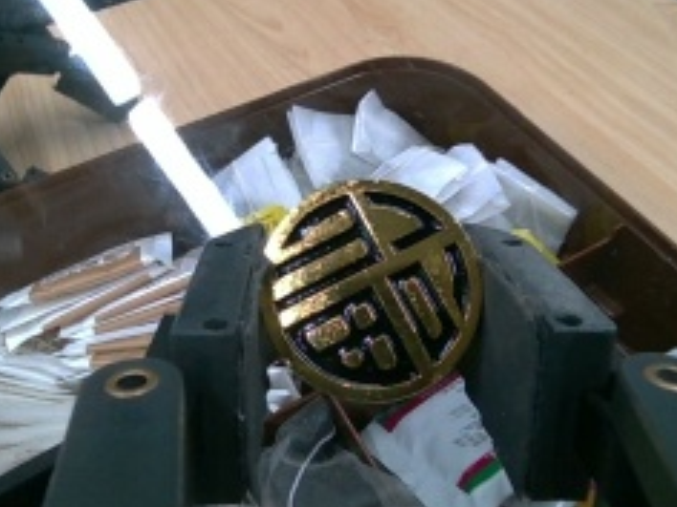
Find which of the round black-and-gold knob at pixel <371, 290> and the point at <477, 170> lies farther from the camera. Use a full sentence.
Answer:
Comparing how far the round black-and-gold knob at pixel <371, 290> and the point at <477, 170> are from the camera, the farther is the point at <477, 170>.
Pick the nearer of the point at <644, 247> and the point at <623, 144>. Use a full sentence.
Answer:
Between the point at <644, 247> and the point at <623, 144>, the lens is nearest to the point at <644, 247>.
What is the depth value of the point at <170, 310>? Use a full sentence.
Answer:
Measured from the camera, the point at <170, 310> is 226 mm away.
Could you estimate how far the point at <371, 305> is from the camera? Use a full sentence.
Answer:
The point at <371, 305> has a depth from the camera of 92 mm.
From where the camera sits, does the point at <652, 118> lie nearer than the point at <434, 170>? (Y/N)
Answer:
N
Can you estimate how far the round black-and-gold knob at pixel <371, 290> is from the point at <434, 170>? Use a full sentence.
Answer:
The vector from the point at <434, 170> to the round black-and-gold knob at pixel <371, 290> has a length of 164 mm.
